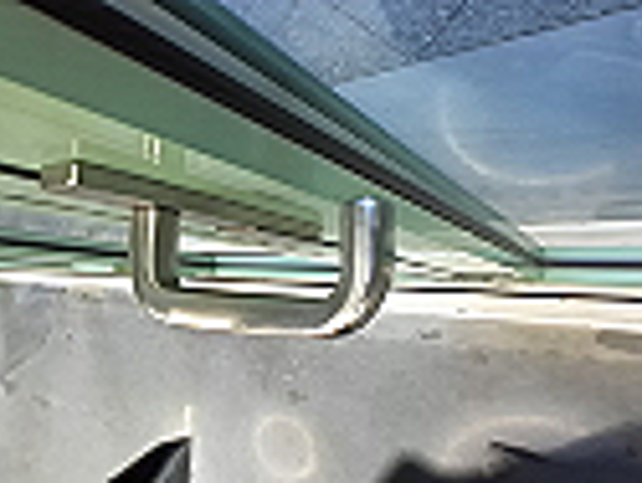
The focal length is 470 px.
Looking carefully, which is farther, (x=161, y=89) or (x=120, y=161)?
(x=120, y=161)

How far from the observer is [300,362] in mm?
1324

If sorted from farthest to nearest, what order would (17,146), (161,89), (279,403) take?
(279,403)
(17,146)
(161,89)

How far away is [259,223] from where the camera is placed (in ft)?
1.06

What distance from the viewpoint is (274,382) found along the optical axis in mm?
1361

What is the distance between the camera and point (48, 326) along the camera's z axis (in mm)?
1998

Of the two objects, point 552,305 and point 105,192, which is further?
point 552,305

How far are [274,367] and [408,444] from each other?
430mm

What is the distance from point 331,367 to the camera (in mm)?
1272

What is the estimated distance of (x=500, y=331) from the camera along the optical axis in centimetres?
107.3

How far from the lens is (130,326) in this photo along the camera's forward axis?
1720 mm

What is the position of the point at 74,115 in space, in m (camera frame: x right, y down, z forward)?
(-0.084, -0.043, 0.150)

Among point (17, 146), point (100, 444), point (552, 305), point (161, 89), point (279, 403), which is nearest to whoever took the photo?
point (161, 89)

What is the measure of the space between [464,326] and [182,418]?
0.99m

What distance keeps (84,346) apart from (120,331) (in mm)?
250

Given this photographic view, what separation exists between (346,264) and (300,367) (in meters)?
1.14

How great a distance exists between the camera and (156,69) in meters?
0.14

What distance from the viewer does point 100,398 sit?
5.802ft

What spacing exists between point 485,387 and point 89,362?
1.53 meters

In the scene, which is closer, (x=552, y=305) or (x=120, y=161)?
(x=120, y=161)

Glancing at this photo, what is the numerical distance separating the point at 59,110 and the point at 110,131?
21 mm

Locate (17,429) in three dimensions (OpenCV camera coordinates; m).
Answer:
(-1.428, 0.889, 2.048)

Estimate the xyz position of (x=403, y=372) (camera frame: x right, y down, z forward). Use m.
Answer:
(0.200, 0.325, 1.170)
